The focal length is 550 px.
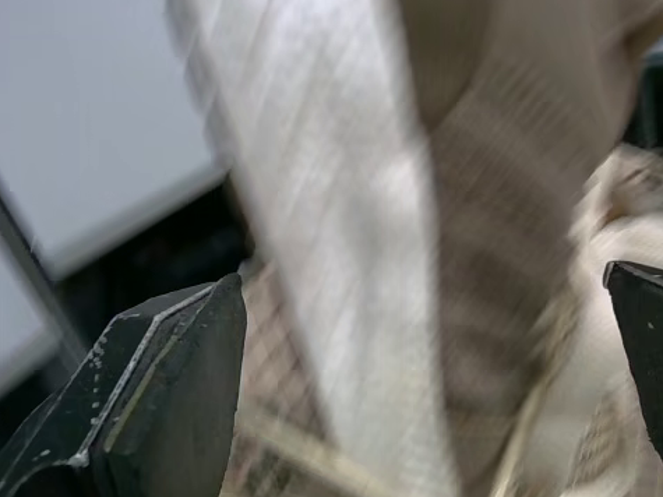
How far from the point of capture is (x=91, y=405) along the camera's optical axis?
0.06m

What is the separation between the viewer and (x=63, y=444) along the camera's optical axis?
0.06 m

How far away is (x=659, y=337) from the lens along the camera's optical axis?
81mm

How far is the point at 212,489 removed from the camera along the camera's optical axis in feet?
0.26

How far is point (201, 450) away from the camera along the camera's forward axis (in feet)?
0.25

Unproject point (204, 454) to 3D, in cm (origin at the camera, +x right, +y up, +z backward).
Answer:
(-1.8, -2.9, -7.7)

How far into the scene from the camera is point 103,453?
0.187 ft

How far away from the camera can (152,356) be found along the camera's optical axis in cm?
6.9

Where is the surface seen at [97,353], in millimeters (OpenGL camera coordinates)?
(-29, -13, -69)

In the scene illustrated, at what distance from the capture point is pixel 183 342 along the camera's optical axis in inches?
2.87

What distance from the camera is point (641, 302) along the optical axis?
0.09 meters
